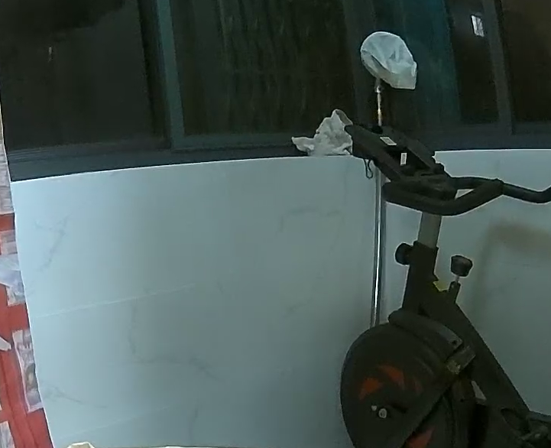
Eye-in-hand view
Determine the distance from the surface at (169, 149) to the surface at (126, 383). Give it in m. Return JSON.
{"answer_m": 0.62}
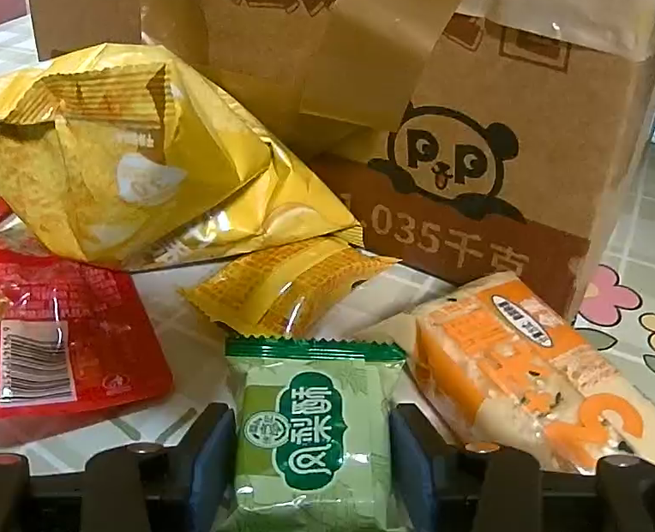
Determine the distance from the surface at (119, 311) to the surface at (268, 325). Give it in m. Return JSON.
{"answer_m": 0.05}
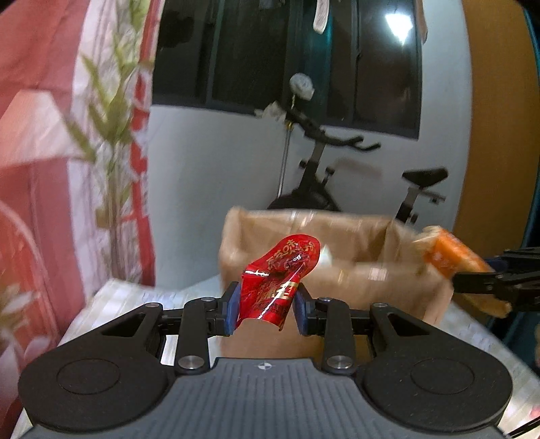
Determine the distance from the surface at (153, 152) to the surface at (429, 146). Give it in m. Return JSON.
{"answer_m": 1.42}
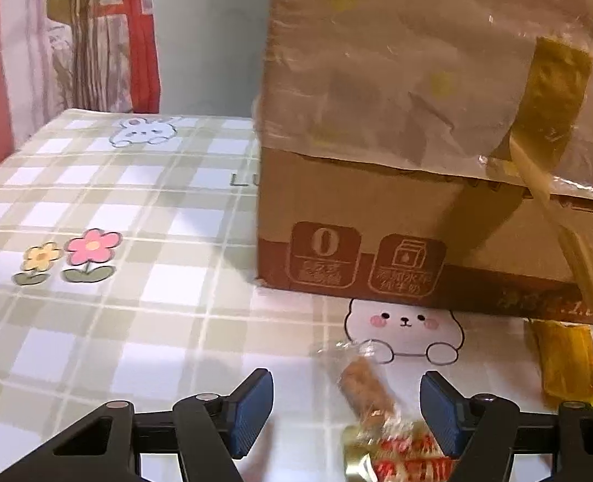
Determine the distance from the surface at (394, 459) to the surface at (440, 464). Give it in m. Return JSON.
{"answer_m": 0.02}
